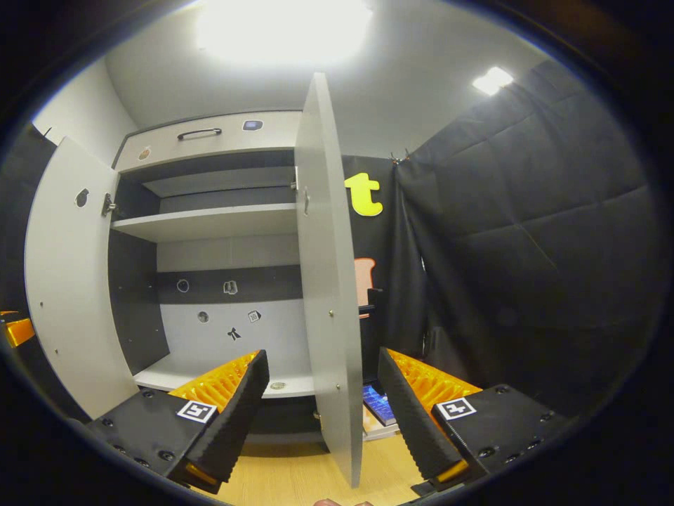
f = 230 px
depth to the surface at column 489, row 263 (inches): 27
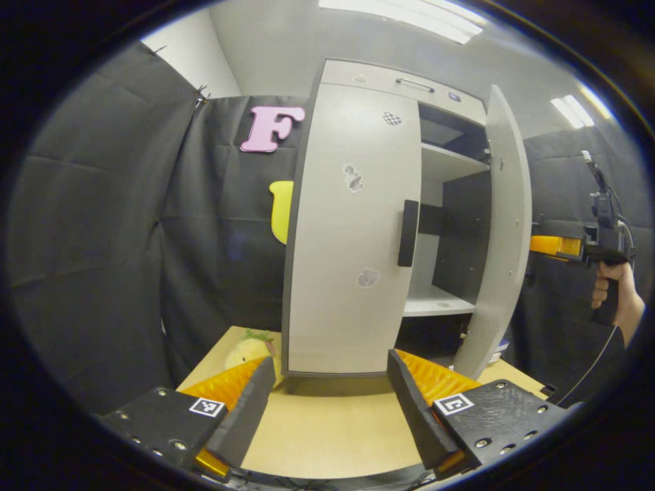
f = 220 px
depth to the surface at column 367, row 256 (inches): 11
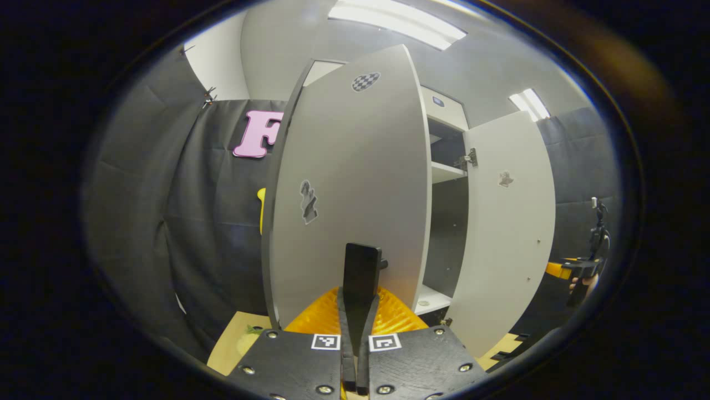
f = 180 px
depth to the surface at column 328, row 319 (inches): 3
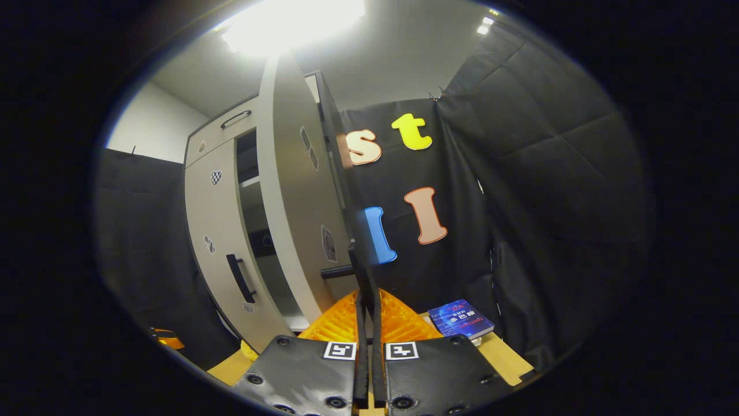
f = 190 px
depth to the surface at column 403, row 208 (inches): 36
